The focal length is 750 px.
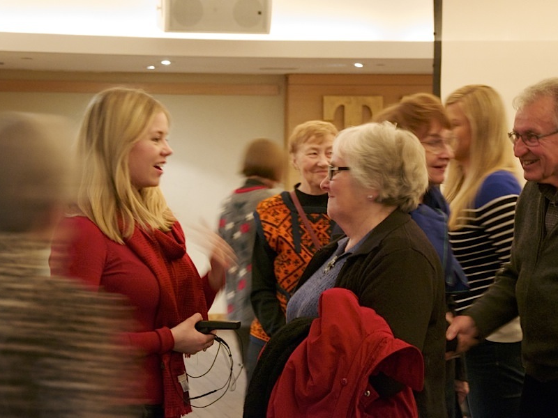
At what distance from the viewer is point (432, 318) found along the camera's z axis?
206cm

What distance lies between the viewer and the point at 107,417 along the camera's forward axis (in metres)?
1.19

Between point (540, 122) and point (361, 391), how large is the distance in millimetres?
1091

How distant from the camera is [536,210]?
7.97 ft

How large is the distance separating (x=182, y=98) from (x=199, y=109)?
0.24 metres

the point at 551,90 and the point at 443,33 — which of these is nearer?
the point at 551,90

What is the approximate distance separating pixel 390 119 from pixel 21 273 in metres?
1.60

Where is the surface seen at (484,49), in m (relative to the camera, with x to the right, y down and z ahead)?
(1.29, -1.01, 4.73)

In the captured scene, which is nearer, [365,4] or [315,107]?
[365,4]

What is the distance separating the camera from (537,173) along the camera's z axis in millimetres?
2379

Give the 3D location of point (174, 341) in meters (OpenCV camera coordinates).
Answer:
(-0.30, 0.38, 2.16)

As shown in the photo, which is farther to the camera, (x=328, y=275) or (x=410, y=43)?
(x=410, y=43)

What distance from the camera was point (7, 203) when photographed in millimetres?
1148

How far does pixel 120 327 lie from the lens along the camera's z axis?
1309 millimetres

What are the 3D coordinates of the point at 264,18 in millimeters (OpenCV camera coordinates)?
(-131, -1751, 6874)

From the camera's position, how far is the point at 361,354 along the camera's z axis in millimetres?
1852

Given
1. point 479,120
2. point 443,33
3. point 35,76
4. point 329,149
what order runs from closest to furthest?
point 479,120 < point 329,149 < point 443,33 < point 35,76

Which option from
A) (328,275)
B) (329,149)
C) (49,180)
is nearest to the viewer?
(49,180)

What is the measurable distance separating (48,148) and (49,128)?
48mm

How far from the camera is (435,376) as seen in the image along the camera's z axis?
6.82ft

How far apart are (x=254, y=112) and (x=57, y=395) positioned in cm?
834

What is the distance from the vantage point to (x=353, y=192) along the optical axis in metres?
2.16

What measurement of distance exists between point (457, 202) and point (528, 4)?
7.68 ft
